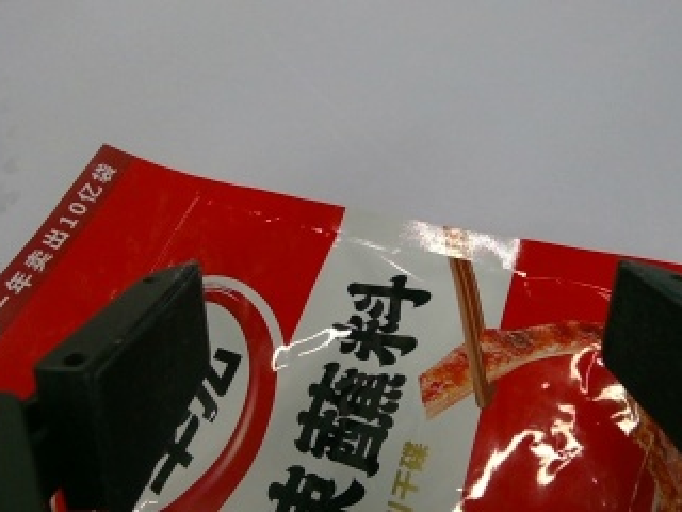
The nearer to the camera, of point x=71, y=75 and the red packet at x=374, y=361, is the red packet at x=374, y=361.
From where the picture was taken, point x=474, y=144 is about 17.3 centimeters away.
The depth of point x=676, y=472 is 9.5 centimeters.
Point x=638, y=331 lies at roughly 8.1 centimeters from the camera.
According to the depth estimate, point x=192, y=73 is 22.6 centimeters from the camera.
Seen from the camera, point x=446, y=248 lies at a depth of 14.1 centimeters.
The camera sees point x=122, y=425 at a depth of 6.6 centimeters.
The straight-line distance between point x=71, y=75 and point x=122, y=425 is 23.9 centimeters.
